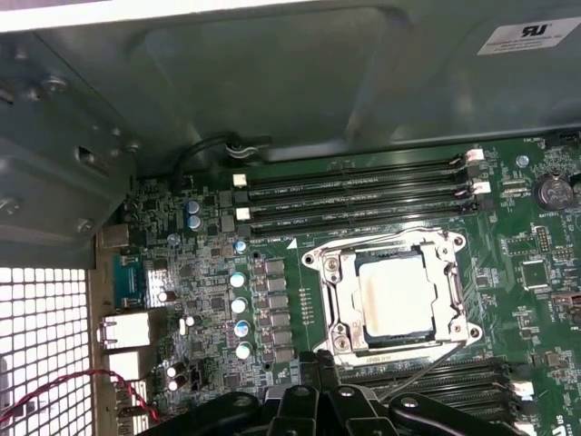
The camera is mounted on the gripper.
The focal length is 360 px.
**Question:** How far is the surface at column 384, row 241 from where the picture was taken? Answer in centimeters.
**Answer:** approx. 22.1 centimeters

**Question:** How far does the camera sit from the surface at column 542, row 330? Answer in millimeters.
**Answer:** approx. 217 millimeters

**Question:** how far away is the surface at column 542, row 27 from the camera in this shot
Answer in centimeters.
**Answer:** approx. 12.4 centimeters

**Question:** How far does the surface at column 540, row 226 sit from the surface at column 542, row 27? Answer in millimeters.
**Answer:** approx. 143 millimeters

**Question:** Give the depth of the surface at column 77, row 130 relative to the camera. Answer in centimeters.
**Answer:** approx. 13.6 centimeters

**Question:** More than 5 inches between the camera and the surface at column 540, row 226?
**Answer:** yes

